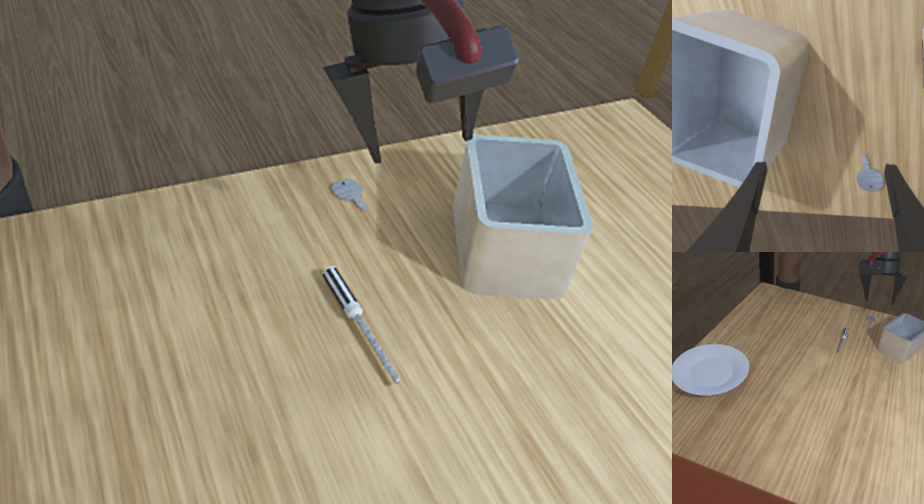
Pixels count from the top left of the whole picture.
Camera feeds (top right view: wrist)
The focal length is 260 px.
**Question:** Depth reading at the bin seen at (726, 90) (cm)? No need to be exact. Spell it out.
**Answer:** Twenty-seven centimetres

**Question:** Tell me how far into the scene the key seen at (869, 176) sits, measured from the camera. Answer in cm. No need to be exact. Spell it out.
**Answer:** Twenty-seven centimetres

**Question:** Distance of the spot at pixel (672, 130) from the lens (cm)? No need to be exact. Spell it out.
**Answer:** Twenty-two centimetres

